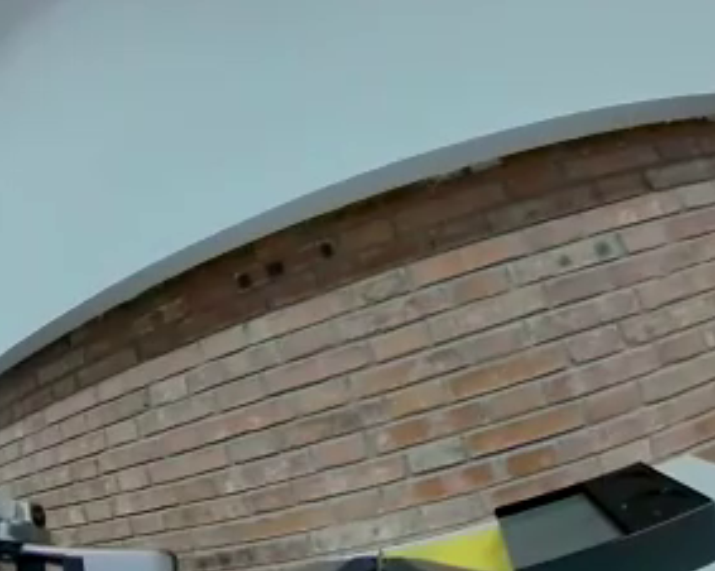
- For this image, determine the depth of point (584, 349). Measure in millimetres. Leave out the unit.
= 648
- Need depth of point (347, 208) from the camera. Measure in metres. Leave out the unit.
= 0.812
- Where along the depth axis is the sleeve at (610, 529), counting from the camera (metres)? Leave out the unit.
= 0.343
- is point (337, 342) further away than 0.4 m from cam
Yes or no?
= yes
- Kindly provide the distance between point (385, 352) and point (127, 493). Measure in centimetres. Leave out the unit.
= 73.6
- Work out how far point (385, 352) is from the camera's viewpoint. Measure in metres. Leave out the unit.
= 0.728
